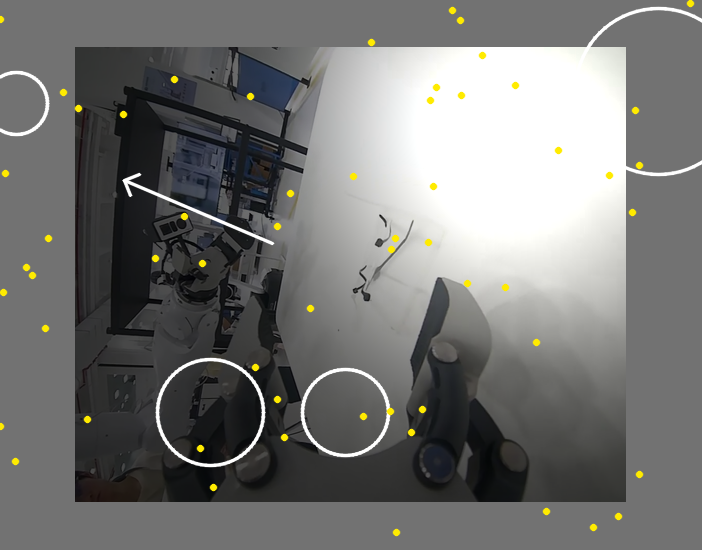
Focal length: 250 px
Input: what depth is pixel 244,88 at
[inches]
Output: 167.7 inches
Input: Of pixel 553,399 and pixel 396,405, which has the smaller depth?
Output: pixel 553,399
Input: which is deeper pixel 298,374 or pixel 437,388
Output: pixel 298,374
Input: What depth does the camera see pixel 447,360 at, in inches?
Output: 2.9 inches
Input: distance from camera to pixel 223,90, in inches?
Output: 169.5 inches
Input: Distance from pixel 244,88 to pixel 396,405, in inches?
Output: 222.5 inches
